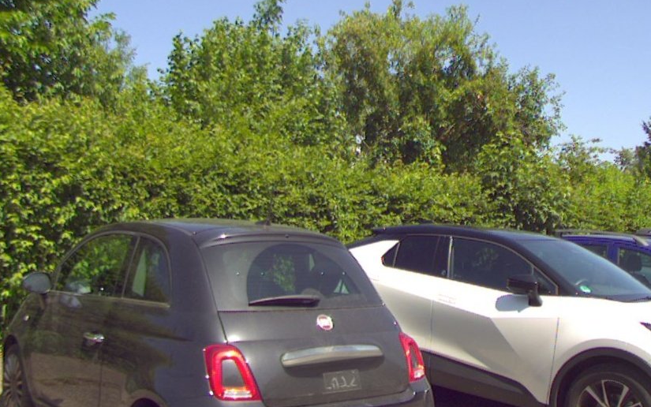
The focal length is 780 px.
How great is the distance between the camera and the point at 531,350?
224 inches

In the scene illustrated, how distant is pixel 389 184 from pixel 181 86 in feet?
20.7

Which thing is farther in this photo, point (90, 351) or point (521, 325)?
point (521, 325)

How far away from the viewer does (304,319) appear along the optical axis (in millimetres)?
3867

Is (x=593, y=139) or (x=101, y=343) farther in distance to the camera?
(x=593, y=139)

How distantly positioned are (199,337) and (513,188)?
10.1 meters

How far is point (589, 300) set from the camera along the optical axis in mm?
5515

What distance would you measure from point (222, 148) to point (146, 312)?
5672 millimetres

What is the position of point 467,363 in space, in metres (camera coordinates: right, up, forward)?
(1.11, -1.20, 6.03)

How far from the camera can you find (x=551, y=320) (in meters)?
5.59

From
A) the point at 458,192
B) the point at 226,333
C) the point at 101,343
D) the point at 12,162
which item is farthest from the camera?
the point at 458,192

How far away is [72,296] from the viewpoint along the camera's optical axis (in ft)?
16.7

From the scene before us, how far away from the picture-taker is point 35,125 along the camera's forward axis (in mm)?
8372

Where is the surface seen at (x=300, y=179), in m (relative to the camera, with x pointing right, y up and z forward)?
(-0.32, 0.30, 10.25)

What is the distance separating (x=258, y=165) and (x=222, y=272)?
585 cm

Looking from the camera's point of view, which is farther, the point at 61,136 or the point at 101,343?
the point at 61,136

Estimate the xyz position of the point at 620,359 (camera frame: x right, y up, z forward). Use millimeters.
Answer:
(1995, -1015, 5230)

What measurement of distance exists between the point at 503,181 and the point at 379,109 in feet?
17.6

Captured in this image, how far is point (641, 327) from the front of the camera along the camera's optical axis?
5.17 metres

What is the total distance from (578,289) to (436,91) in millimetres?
12243

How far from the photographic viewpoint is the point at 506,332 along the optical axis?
5813mm

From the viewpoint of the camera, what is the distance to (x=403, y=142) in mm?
17131

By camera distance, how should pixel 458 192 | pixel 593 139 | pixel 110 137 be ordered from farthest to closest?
pixel 593 139 > pixel 458 192 > pixel 110 137
